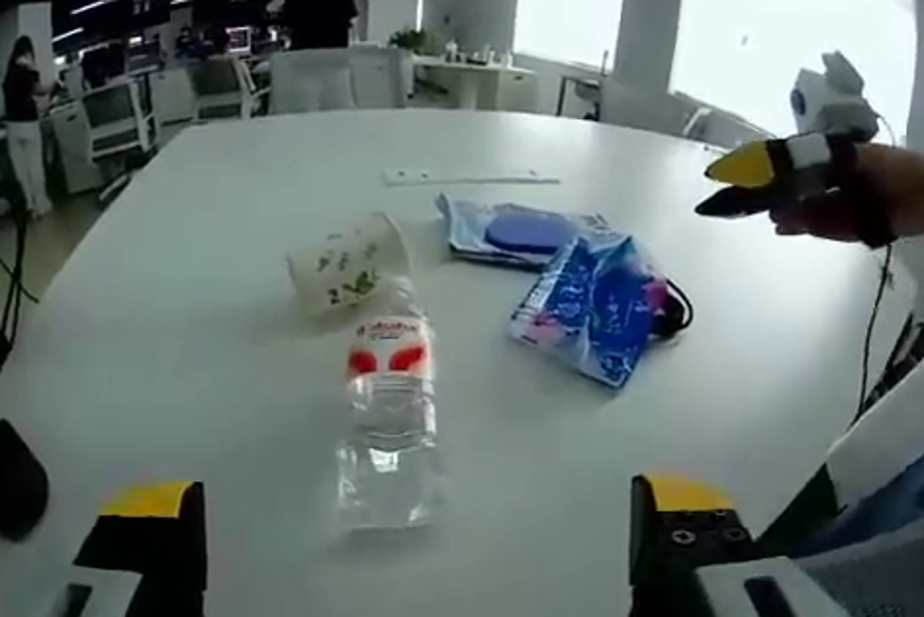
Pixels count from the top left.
Question: width of the paper cup? Reply in plain English.
Answer: About 2.1 inches, judging by the image.

Question: Can the hand, opened 3.7 inches, get around the plastic bottle at x=390, y=455?
Answer: yes

Question: Measure the blue packet at x=590, y=308 to the plastic bottle at x=390, y=455, straight line. Reply in plain English.
Answer: About 7.2 inches, straight-line.

Question: Could you tell me how long the paper cup is in the real world? Reply in plain English.
Answer: My estimate is 3.5 inches.

